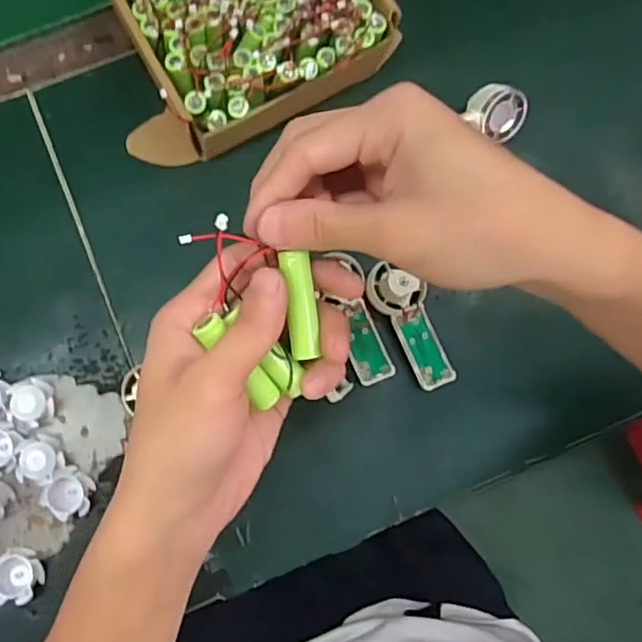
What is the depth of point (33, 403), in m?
0.41
